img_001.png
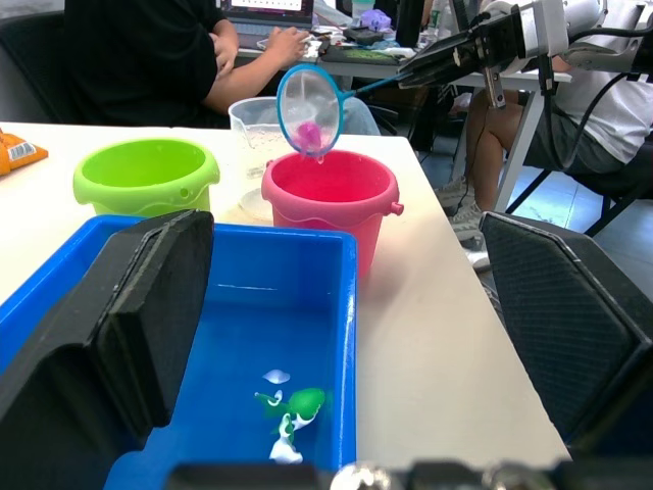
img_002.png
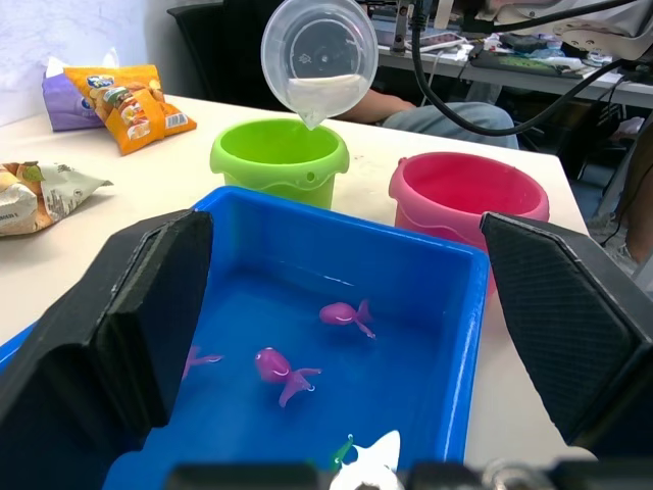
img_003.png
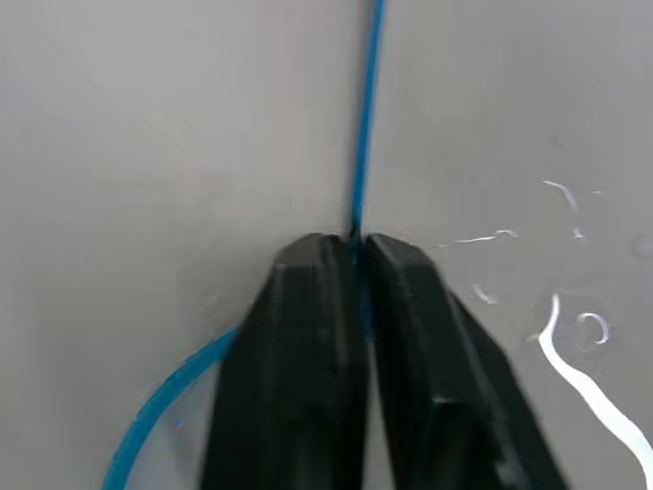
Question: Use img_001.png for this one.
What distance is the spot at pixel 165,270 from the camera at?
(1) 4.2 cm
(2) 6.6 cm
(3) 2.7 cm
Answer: 2

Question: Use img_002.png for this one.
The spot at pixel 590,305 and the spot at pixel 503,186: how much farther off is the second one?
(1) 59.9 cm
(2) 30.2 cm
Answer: 2

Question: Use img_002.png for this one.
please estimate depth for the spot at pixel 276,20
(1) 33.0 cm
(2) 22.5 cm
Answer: 1

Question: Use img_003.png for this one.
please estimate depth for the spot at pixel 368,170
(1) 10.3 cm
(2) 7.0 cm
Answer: 1

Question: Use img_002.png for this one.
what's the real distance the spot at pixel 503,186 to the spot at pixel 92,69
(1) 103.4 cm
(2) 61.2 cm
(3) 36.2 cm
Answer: 2

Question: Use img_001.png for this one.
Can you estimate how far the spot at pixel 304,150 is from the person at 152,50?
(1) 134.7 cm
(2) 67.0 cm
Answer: 2

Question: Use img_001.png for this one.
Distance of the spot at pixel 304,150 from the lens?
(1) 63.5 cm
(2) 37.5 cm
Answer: 2

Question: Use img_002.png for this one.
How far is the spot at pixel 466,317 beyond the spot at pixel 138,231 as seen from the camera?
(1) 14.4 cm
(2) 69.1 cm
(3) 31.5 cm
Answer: 1

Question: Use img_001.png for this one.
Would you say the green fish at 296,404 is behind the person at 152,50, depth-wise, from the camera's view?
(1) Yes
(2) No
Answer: 2

